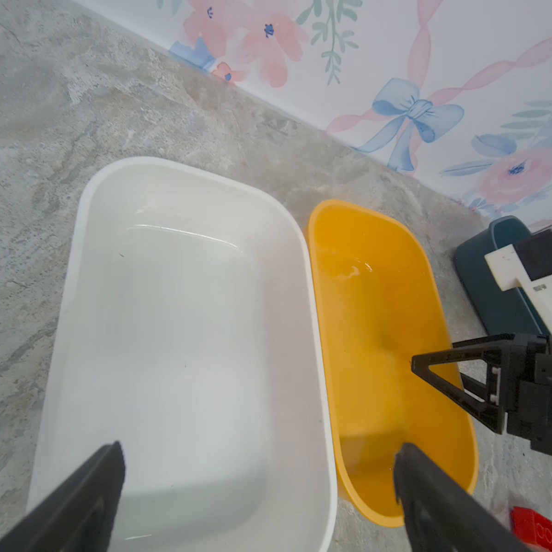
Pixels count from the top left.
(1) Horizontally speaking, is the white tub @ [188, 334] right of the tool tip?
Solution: No
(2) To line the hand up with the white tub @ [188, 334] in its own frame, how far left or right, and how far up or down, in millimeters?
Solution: Left: 54 mm / down: 57 mm
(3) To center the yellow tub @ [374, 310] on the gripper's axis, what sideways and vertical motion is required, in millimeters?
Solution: Right: 138 mm / down: 101 mm
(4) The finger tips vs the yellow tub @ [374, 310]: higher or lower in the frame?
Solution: Lower
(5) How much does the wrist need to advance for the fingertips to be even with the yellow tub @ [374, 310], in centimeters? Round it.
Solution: Approximately 24 cm
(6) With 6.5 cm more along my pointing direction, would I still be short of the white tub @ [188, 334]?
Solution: Yes
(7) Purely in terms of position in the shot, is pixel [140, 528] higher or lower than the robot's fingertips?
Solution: Lower
